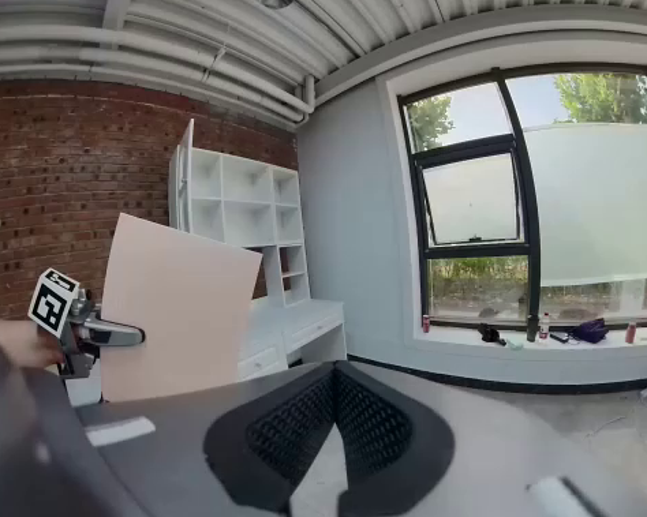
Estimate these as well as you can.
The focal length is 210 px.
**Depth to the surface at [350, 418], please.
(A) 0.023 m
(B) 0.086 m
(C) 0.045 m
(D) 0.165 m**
(B) 0.086 m

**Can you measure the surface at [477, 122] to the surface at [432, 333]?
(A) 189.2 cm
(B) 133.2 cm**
(A) 189.2 cm

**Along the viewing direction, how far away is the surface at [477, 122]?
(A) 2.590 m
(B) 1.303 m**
(B) 1.303 m

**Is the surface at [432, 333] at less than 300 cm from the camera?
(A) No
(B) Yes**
(B) Yes

